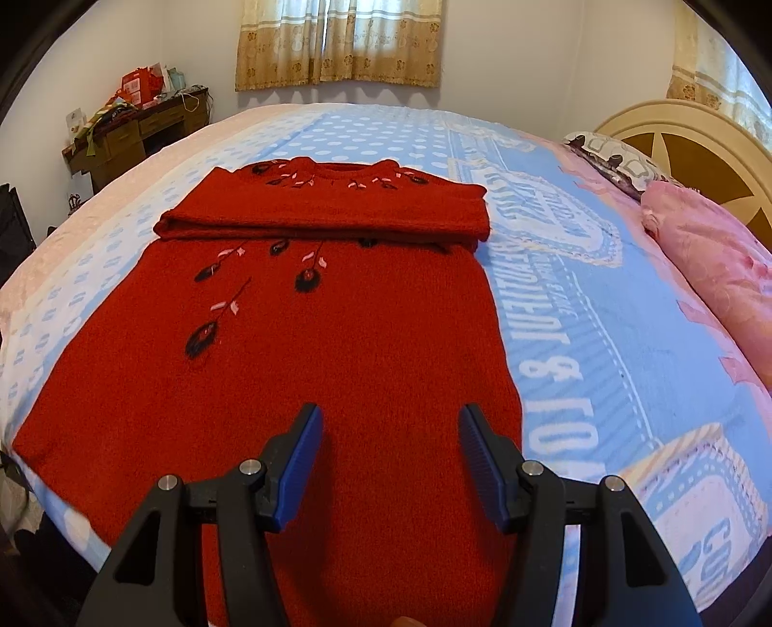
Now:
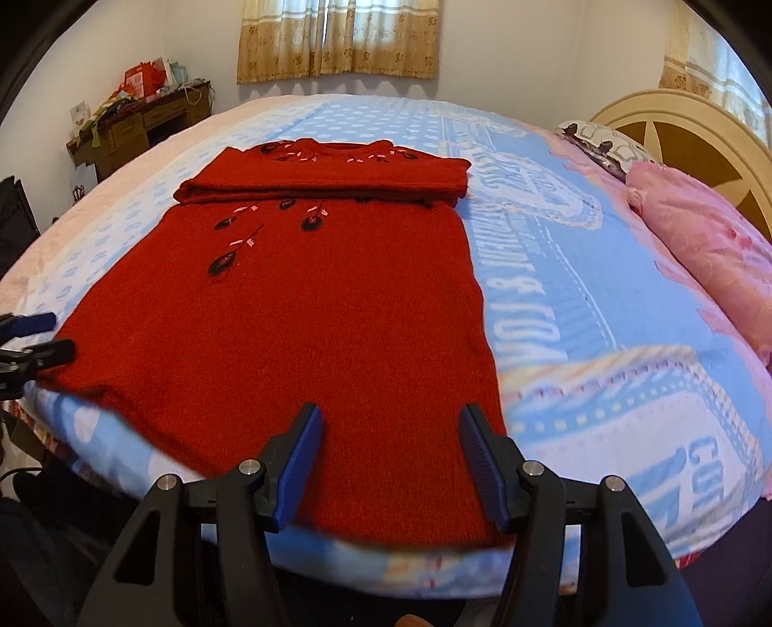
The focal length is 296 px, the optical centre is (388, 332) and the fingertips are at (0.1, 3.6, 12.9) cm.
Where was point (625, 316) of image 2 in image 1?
[658, 390]
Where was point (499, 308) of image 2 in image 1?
[535, 409]
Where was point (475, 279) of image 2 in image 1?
[505, 363]
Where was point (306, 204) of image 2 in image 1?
[301, 247]
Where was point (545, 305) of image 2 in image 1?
[583, 397]
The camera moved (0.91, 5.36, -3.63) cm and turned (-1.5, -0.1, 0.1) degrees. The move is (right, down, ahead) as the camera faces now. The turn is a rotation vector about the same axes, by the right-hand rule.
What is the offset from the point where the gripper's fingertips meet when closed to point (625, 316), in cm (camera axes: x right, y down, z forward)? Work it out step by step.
Same point in image 1: (658, 390)
Lens distortion: too large to triangulate
Depth by eye ~ 18.9 cm
Right of the camera ~ 19.8 cm
Down from the camera ~ -1.3 cm
Offset = (right, down, depth) - fingertips = (19.8, -1.3, 18.9) - (0.1, 3.6, 12.9) = (19.7, -4.9, 6.0) cm
Between the fingers? no
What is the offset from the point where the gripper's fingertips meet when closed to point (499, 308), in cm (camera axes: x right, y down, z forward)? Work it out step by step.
Same point in image 1: (535, 409)
Lens distortion: too large to triangulate
Depth by eye ~ 18.2 cm
Right of the camera ~ 7.2 cm
Down from the camera ~ -1.5 cm
Offset = (right, down, depth) - fingertips = (7.2, -1.5, 18.2) - (0.1, 3.6, 12.9) = (7.1, -5.1, 5.3) cm
Between the fingers? no
